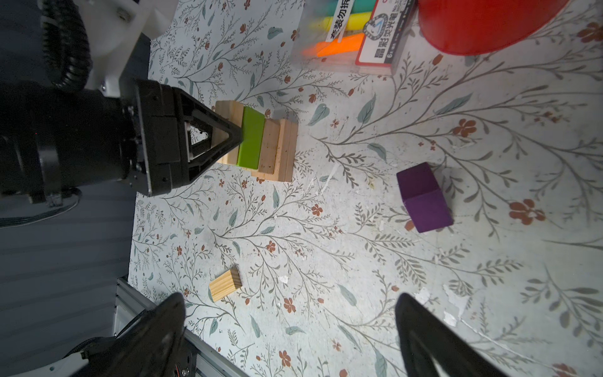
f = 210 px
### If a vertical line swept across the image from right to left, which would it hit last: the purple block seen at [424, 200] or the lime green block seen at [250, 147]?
The lime green block.

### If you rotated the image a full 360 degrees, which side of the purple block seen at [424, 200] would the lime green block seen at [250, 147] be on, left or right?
Left.

